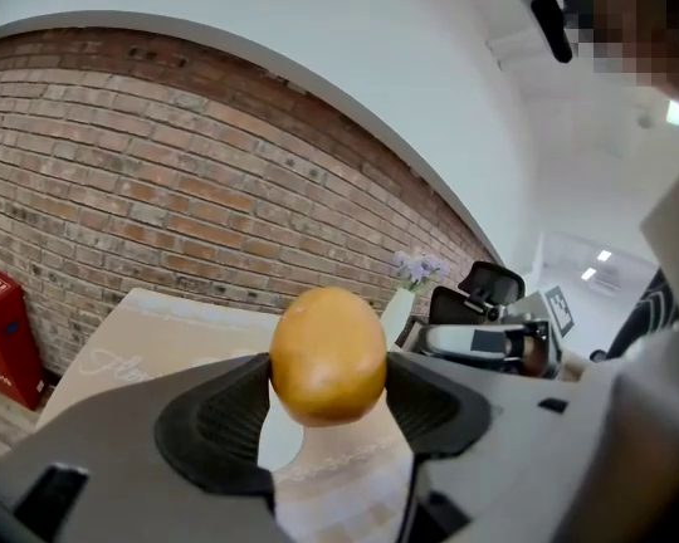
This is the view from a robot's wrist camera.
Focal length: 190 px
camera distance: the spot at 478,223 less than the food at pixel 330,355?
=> no
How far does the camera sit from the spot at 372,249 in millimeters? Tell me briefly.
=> Roughly 826 millimetres from the viewpoint.
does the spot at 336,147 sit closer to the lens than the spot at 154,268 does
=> no
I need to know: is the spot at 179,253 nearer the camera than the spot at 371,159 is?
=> yes
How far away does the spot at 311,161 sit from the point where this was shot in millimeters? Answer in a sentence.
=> It's roughly 568 millimetres from the lens.
